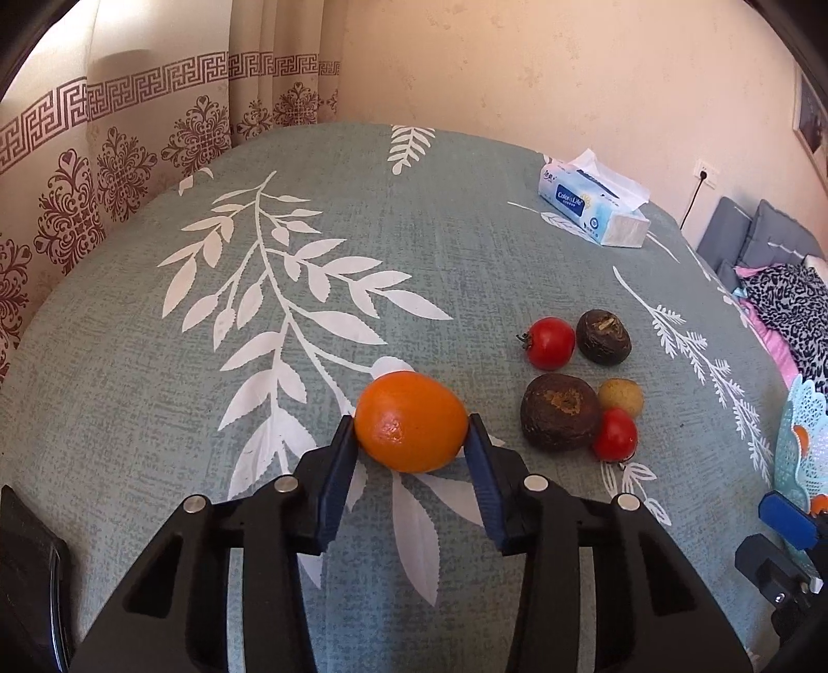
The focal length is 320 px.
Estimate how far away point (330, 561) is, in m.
0.093
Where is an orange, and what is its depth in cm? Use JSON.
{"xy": [409, 421], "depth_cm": 10.2}
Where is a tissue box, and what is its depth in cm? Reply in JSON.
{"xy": [576, 192], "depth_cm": 29.1}
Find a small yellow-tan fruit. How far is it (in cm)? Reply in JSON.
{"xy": [616, 393], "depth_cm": 13.9}
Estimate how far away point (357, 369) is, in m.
0.153
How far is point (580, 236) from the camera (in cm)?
28.6
